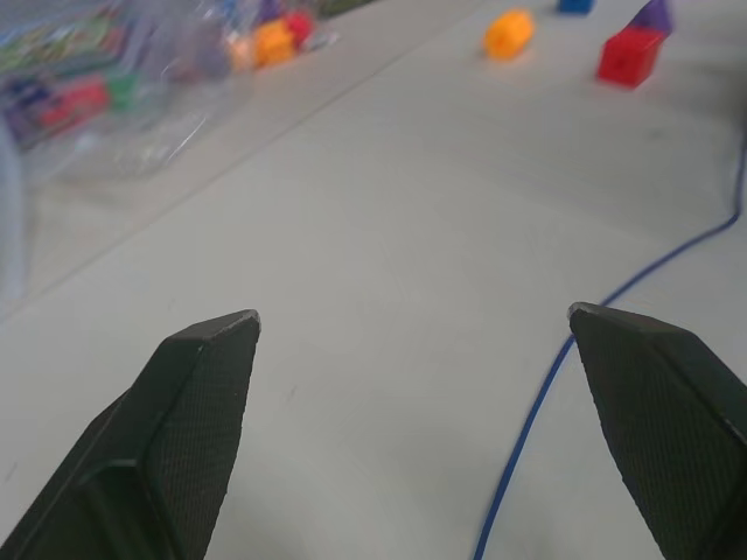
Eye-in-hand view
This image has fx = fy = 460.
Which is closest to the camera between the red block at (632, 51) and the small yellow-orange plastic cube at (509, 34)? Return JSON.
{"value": "red block"}
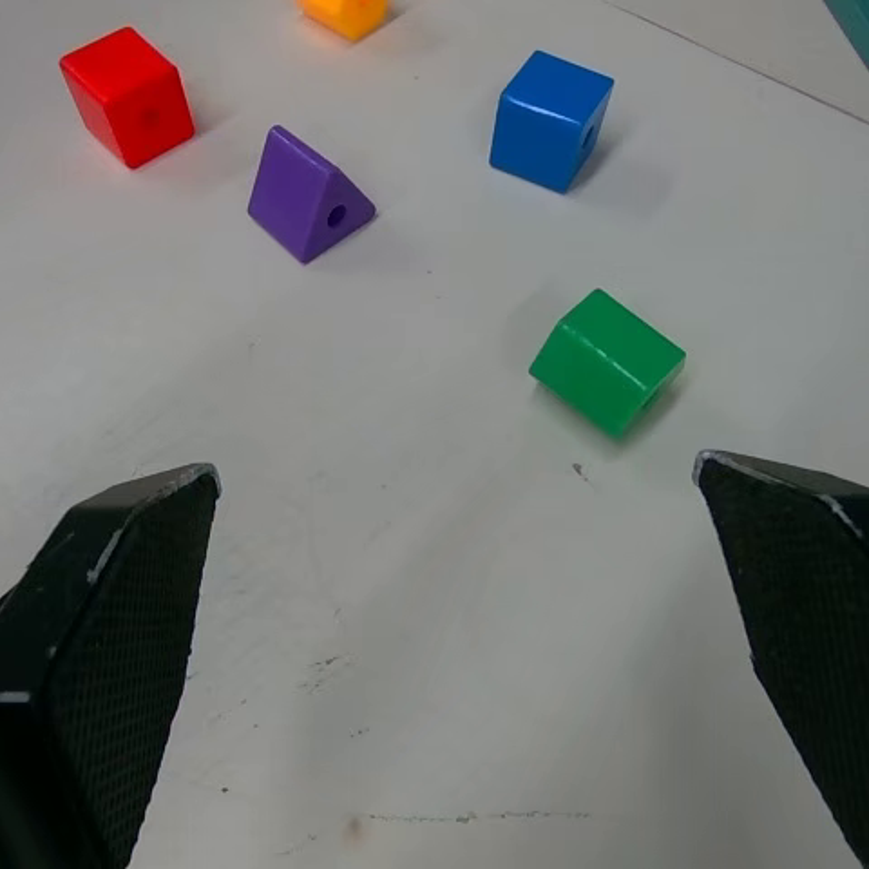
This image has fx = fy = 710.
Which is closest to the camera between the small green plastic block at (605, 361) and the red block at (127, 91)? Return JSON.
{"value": "small green plastic block"}
